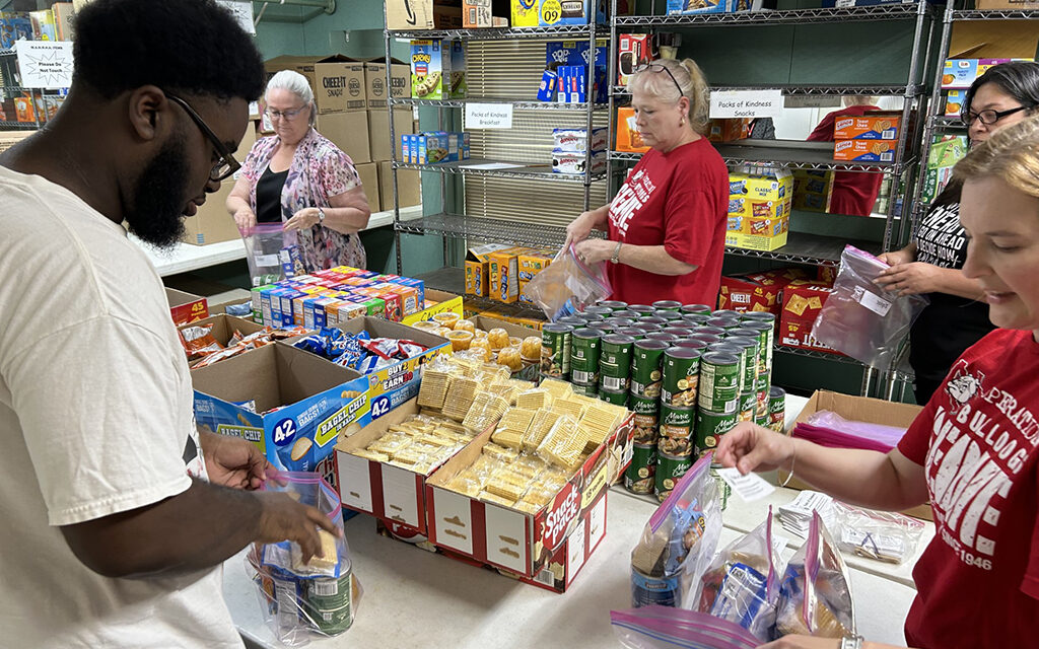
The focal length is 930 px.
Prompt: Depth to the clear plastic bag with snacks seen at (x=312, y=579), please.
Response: 126 cm

